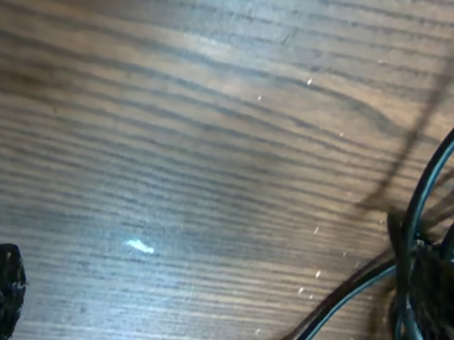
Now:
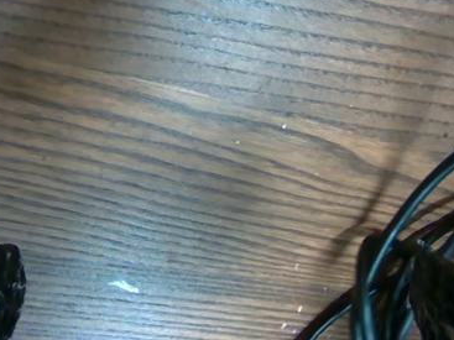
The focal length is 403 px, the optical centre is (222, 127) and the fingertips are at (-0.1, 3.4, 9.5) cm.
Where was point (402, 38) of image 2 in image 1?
out of view
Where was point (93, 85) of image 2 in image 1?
[108, 33]
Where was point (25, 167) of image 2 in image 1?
[36, 119]
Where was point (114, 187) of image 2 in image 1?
[129, 142]
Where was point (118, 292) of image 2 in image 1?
[132, 252]
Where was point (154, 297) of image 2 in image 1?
[169, 258]
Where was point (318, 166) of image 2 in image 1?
[343, 126]
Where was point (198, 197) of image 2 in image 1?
[217, 155]
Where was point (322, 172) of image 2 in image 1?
[347, 133]
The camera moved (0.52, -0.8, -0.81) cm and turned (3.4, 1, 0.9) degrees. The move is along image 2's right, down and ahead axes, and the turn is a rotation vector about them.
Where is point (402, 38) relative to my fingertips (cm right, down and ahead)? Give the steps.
Match in image 1: out of view, so can't triangulate
Depth by eye ≈ 16.0 cm
Right of the camera = (x - centre x) · depth / focal length = (402 - 222) · 16.0 / 403 = 7.1 cm
Down from the camera = (y - centre y) · depth / focal length = (38 - 127) · 16.0 / 403 = -3.5 cm
Offset = (right, down, depth) - fingertips = (7.1, -3.5, 16.0) - (-0.1, 3.4, 9.5) = (7.2, -6.9, 6.5) cm
Is that point where the fingertips would close? no
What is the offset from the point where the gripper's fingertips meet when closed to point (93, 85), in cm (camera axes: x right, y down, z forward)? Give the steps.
Match in image 1: (108, 33)
Lens distortion: small
With the camera's turn undone = (108, 33) rotated by (-3.4, -1, -0.9) degrees = (100, 59)
Disparity in y = 59 - 85 = -26 px
Pixels from centre = 59 - 127 = -68 px
Depth = (focal length · move down - pixels from centre · move ahead) / disparity = (403 · (-0.8) - (-68) · (-0.81)) / (-26) = (-322.4 - 55.08) / (-26) = -377.48 / (-26) = 14.5 cm
Right of the camera = (x - centre x) · depth / focal length = (93 - 222) · 14.5 / 403 = -4.6 cm
Down from the camera = (y - centre y) · depth / focal length = (85 - 127) · 14.5 / 403 = -1.5 cm
Offset = (right, down, depth) - fingertips = (-4.6, -1.5, 14.5) - (-0.1, 3.4, 9.5) = (-4.5, -4.9, 5.0) cm
Is that point where the fingertips would close? no
